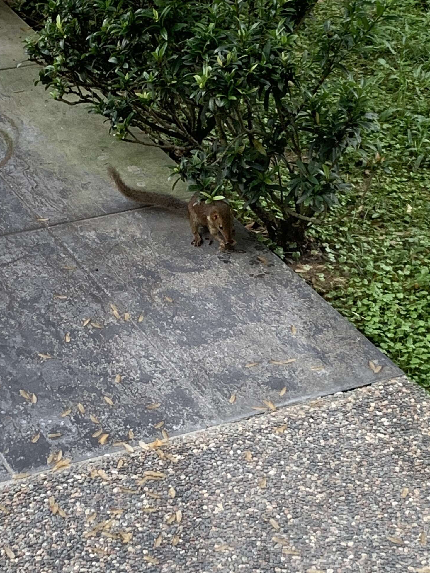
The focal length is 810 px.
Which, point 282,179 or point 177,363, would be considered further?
point 282,179

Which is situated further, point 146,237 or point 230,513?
point 146,237

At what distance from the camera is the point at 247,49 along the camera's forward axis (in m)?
4.07

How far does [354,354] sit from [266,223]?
117cm

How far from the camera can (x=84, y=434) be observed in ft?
10.9

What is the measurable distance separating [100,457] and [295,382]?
0.97m

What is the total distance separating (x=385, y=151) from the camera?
19.9 ft

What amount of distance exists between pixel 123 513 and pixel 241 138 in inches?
88.5

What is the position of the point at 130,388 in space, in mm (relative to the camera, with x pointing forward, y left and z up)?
(3594, 377, -455)

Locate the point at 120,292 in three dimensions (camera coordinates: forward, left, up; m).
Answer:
(4.23, 0.50, -0.03)

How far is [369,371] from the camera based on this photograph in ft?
12.4

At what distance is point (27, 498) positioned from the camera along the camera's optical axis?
119 inches

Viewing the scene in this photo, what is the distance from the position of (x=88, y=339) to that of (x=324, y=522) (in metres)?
1.49

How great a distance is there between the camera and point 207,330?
3976 millimetres

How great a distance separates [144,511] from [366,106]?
237 centimetres

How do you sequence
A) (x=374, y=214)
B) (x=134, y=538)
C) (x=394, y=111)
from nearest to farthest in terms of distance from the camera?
(x=134, y=538) → (x=374, y=214) → (x=394, y=111)

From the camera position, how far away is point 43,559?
2.80m

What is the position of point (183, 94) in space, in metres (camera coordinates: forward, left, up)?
(4.68, 0.18, 1.11)

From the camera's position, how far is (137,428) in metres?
3.38

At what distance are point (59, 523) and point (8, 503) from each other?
0.72 feet

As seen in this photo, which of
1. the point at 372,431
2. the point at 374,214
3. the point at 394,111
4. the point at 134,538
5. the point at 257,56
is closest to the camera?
the point at 134,538

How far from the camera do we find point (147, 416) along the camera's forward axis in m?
3.45

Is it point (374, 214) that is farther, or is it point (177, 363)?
point (374, 214)
